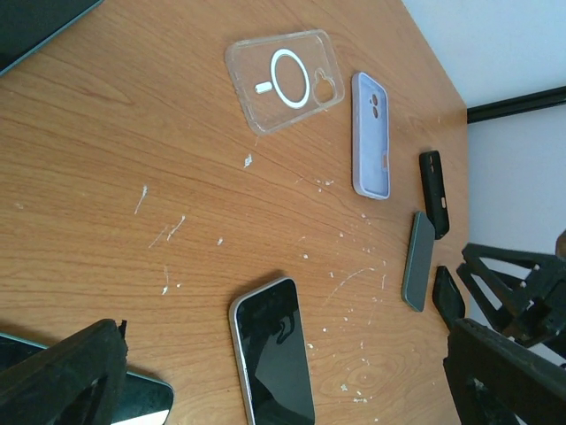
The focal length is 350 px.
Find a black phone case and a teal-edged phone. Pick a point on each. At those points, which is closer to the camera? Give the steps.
Black phone case: at (429, 159), depth ≈ 58.8 cm
Teal-edged phone: at (419, 257), depth ≈ 53.0 cm
Compare the depths: 53.0 < 58.8
Closer: teal-edged phone
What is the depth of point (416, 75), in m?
0.593
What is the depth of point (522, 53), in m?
0.653
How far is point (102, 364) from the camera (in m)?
0.083
